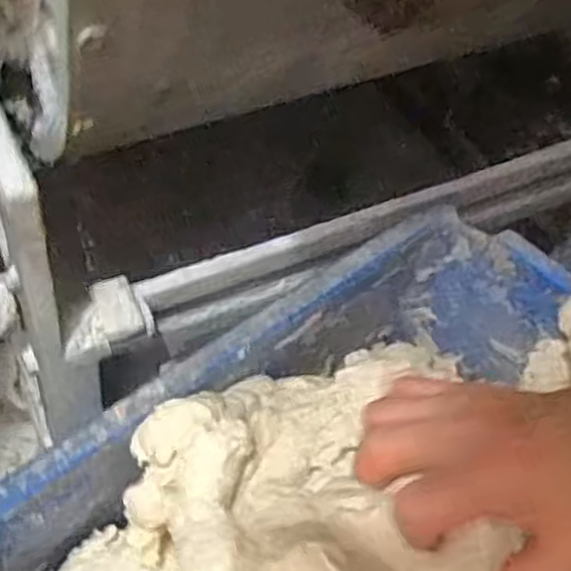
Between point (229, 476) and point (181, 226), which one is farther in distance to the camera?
point (181, 226)

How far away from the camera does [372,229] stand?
583 millimetres

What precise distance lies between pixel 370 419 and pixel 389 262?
16.4 cm

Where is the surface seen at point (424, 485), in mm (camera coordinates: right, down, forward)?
(61, 90, 371)

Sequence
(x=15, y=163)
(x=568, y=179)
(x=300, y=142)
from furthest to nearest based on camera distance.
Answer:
(x=300, y=142)
(x=568, y=179)
(x=15, y=163)

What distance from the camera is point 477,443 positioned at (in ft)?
1.247

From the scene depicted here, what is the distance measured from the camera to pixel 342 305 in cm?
54.5

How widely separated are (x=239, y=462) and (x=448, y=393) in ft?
0.372

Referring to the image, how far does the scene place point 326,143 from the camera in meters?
0.943

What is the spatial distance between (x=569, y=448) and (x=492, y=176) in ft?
1.007

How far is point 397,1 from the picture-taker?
1.400 feet

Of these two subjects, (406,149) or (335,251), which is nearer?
(335,251)

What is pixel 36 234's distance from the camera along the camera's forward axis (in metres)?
0.380

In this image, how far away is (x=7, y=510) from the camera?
1.274ft

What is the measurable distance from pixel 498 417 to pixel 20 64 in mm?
329

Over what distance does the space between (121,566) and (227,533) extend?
0.401 ft

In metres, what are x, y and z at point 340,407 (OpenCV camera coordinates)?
(0.031, 0.071, 0.470)

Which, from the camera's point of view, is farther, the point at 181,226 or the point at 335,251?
the point at 181,226

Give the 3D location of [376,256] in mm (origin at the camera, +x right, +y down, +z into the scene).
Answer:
(59, -21, 532)

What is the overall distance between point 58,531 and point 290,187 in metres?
0.604

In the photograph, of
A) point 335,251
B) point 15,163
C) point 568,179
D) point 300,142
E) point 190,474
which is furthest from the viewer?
point 300,142

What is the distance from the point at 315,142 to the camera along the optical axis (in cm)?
94.0

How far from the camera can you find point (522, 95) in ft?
3.133
